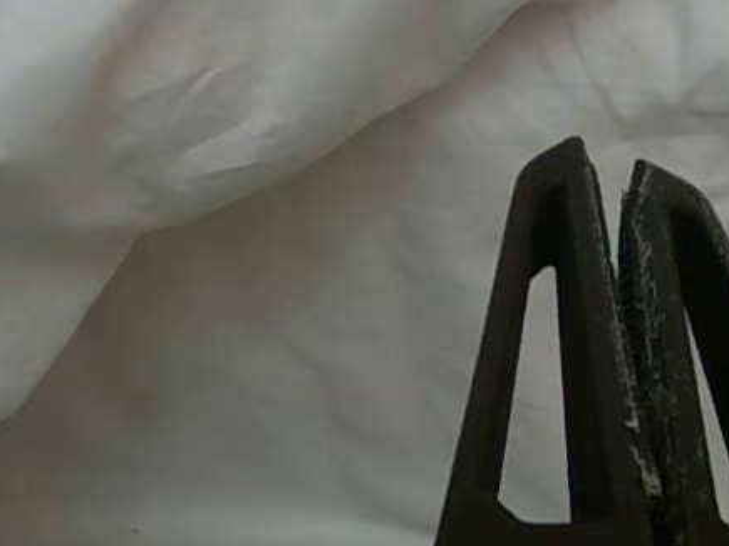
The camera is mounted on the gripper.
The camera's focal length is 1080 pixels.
| dist the surface at (103, 76) to the surface at (329, 245) | 142 mm |
| depth to the surface at (329, 245) | 390 mm |
| the surface at (471, 17) distance from lens | 307 mm |
| deeper object, the surface at (103, 76) vs the surface at (24, 468) | the surface at (24, 468) |
| the surface at (674, 12) distance from lens | 343 mm |
